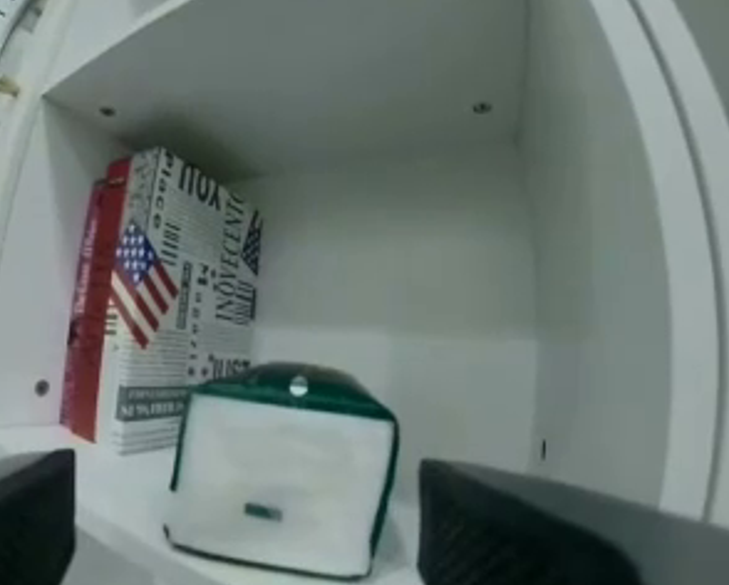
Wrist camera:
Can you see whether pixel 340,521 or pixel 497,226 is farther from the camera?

pixel 497,226

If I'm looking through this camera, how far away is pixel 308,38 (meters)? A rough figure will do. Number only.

0.23

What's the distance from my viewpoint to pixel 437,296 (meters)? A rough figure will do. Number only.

0.35

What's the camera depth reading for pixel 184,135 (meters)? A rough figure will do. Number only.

0.33

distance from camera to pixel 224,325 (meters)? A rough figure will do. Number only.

0.35

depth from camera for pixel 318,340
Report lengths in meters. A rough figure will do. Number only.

0.38

